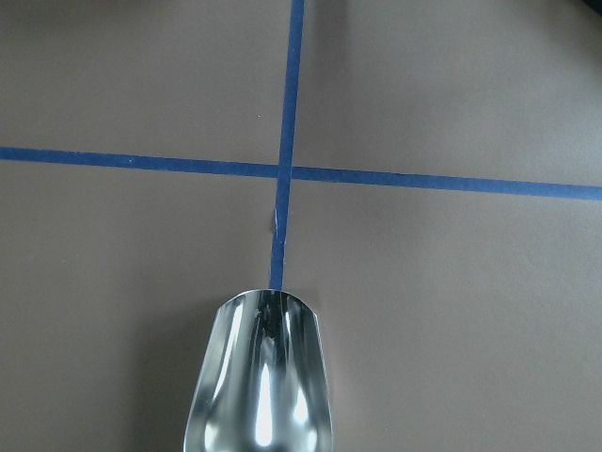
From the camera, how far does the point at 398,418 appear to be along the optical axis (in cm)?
32.2

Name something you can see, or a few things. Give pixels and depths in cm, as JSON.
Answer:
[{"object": "shiny metal scoop", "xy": [262, 377], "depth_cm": 30.6}]

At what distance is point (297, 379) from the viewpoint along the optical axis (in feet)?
1.013

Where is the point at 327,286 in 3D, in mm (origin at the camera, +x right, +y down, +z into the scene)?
(19, 47, 328)

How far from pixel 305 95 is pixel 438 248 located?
155 mm

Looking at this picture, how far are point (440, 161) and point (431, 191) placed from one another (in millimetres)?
24

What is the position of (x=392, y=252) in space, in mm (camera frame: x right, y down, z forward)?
(68, 21, 328)

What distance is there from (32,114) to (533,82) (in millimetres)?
389

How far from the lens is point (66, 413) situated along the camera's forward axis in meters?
0.326

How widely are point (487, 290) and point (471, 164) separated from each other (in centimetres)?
9.6

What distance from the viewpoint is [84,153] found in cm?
33.6

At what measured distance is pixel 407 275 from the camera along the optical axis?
32.7 cm

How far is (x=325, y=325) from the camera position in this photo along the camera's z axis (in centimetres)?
32.6

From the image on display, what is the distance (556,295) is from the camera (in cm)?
32.5

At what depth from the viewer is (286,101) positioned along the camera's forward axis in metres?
0.335
